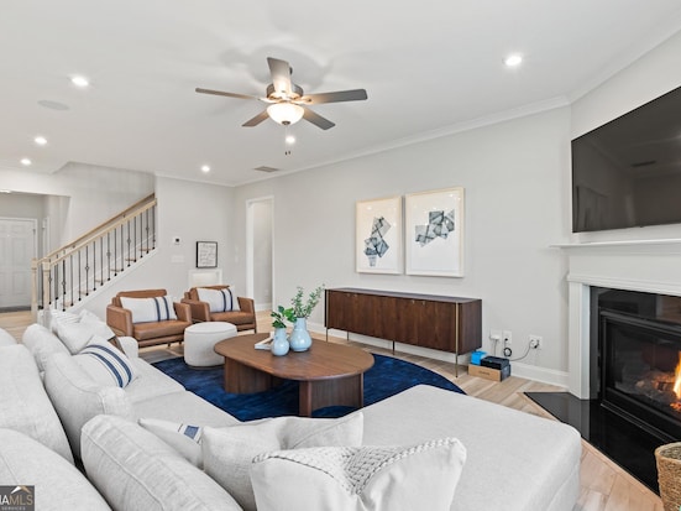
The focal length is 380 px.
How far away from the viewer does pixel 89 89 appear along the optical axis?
354 centimetres

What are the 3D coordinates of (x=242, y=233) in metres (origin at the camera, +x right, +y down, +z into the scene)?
(-2.01, -0.46, 7.97)

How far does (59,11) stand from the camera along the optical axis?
2.43 m

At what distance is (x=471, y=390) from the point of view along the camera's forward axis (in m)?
3.60

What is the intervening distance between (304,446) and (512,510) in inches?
28.9

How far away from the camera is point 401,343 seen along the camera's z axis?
15.4ft

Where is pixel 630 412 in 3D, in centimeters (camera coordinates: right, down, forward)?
(221, 119, 284)

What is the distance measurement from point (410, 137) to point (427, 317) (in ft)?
7.44

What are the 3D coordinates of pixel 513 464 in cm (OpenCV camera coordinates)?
(67, 80, 145)

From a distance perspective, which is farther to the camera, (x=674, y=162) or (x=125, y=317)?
(x=125, y=317)

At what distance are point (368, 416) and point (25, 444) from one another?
136 centimetres

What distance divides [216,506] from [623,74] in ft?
12.4

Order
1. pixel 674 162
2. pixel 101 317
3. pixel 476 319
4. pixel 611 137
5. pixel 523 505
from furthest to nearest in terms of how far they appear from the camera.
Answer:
pixel 101 317 > pixel 476 319 > pixel 611 137 > pixel 674 162 > pixel 523 505

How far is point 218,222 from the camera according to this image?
26.0ft

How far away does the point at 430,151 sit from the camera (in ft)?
15.4

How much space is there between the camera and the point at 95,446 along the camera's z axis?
104cm

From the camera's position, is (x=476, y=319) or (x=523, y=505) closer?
(x=523, y=505)

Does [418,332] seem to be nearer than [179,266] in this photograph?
Yes

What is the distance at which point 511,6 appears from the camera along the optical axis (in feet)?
7.54

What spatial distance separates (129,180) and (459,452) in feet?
28.5

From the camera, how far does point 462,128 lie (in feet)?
14.3

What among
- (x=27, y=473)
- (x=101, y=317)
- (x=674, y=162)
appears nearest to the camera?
(x=27, y=473)

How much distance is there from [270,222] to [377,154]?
13.8ft
